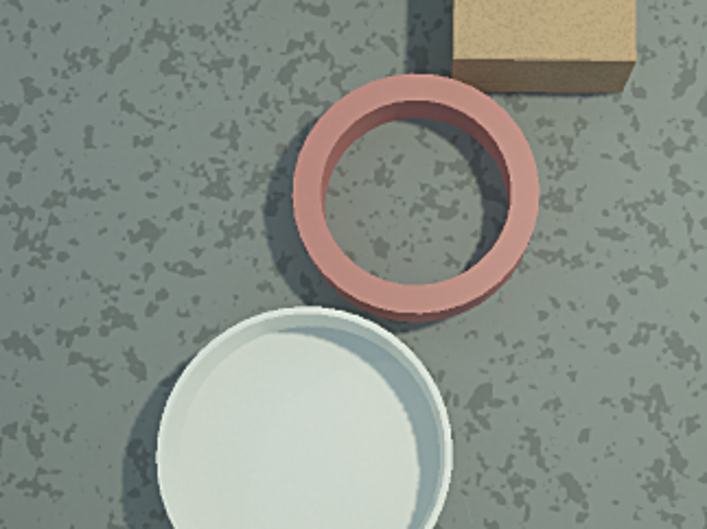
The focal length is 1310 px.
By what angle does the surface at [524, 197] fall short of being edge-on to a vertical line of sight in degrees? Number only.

89

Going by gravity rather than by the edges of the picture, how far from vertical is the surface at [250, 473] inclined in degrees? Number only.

90

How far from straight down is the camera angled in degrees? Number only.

12

